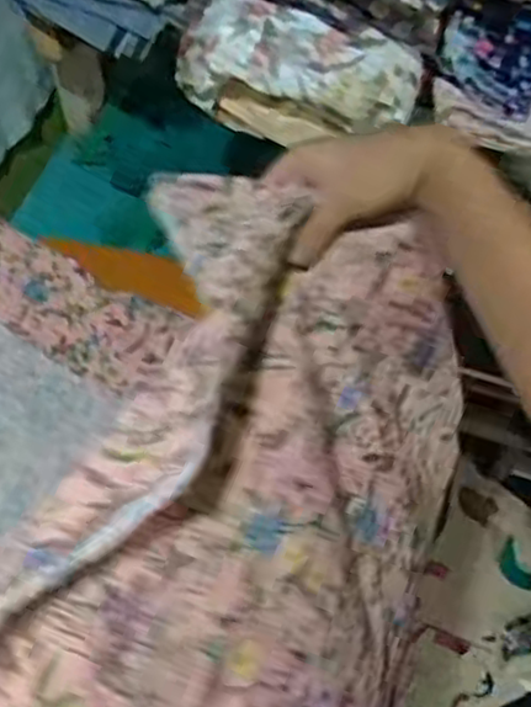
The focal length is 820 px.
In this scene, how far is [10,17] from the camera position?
0.94m

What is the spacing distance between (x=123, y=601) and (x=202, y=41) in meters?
0.50

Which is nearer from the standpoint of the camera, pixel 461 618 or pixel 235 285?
pixel 235 285

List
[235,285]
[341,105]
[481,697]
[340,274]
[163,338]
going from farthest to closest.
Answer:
[481,697]
[163,338]
[341,105]
[340,274]
[235,285]

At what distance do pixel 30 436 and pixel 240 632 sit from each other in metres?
0.37

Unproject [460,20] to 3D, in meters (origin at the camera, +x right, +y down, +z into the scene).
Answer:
(0.154, -0.267, 0.686)

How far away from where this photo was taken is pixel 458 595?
1.36 meters

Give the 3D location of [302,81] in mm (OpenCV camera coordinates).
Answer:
(28, -225, 696)

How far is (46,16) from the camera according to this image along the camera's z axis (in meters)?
0.82

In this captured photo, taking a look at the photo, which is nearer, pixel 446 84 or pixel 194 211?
pixel 194 211

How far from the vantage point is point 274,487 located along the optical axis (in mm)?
438

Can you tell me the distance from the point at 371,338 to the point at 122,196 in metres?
0.64

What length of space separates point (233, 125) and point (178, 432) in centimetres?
46.0

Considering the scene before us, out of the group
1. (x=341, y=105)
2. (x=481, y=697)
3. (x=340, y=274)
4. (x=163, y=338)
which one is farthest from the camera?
(x=481, y=697)

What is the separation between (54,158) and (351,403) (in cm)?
73.0

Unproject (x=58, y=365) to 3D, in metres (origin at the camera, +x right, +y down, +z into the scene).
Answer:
(-0.199, 0.012, 0.763)

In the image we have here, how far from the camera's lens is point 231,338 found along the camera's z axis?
0.39m

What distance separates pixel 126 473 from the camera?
0.37m

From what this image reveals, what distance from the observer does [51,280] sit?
784mm

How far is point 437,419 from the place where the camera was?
24.01 inches

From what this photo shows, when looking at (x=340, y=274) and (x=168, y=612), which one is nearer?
(x=168, y=612)

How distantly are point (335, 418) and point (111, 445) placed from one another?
16.7 centimetres

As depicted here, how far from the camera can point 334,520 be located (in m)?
0.47
